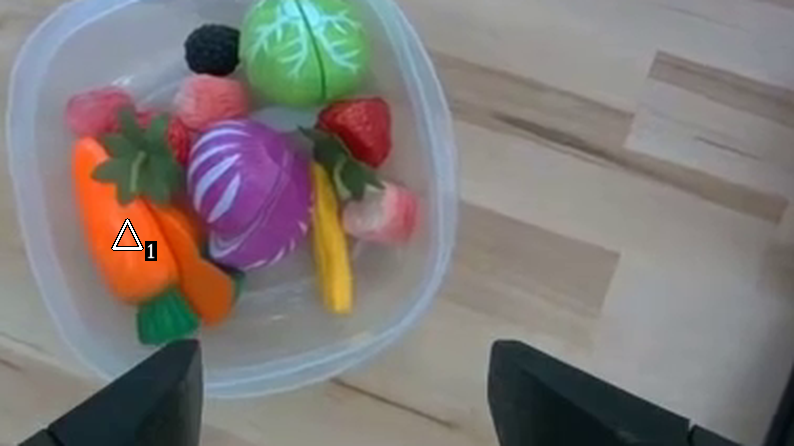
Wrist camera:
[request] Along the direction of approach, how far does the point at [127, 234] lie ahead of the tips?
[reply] Approximately 0.163 meters.
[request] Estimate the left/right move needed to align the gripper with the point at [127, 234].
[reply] Left: 0.080 meters.
